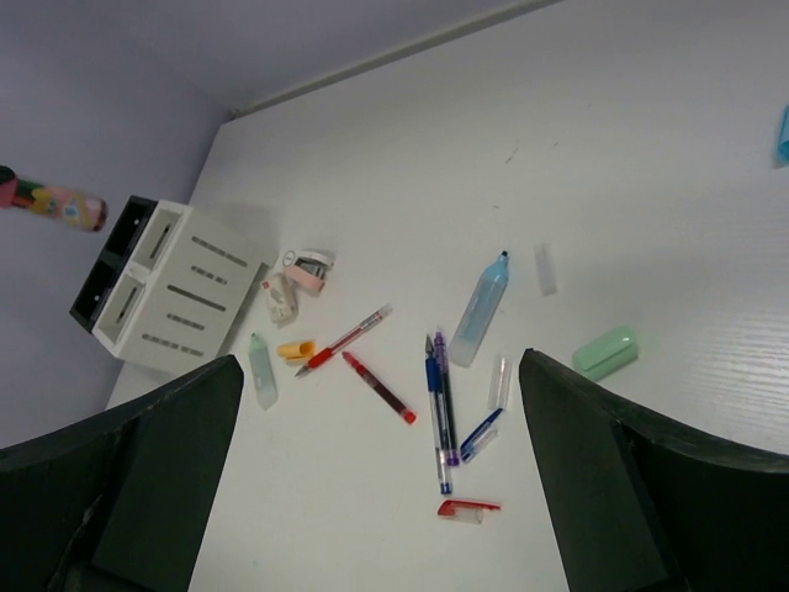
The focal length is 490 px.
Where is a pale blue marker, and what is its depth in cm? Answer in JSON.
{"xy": [480, 310], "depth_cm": 41.3}
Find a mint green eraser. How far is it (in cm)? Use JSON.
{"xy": [604, 352], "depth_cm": 33.2}
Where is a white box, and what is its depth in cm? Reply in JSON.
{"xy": [186, 302], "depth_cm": 56.8}
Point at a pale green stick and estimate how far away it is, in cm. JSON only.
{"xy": [260, 371], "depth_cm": 56.3}
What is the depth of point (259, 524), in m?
0.487
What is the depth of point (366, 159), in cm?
60.2
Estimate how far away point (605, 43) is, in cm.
44.7
